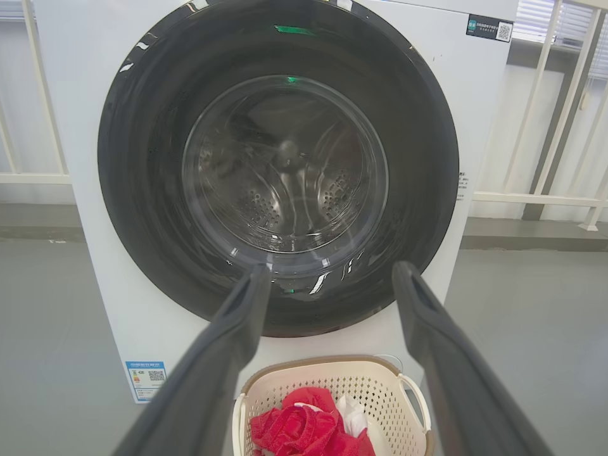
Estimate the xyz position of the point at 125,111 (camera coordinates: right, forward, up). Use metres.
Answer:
(-0.214, 0.392, 0.140)

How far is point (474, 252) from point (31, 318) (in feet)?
5.45

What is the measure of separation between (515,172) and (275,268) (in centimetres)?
159.2

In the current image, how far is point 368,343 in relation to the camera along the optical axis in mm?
582

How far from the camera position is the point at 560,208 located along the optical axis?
63.35 inches

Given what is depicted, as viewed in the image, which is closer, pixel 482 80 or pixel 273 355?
pixel 482 80

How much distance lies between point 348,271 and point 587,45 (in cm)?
164.2

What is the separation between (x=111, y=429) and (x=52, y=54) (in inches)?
25.21

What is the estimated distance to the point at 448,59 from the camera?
0.41 metres

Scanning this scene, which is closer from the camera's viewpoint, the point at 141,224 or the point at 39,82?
the point at 141,224

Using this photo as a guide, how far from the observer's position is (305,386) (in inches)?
22.84

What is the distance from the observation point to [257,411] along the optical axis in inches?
21.44

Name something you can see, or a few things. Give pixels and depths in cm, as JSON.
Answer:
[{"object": "perforated steel drum", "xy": [287, 189], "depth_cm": 51.3}]

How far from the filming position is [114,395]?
66.7 cm

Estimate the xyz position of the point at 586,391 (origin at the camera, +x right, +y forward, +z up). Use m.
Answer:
(0.693, 0.651, -0.400)

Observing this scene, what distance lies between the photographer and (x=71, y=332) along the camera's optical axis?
33.61 inches

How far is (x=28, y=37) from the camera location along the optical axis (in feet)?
3.93

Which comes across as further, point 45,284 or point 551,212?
point 551,212
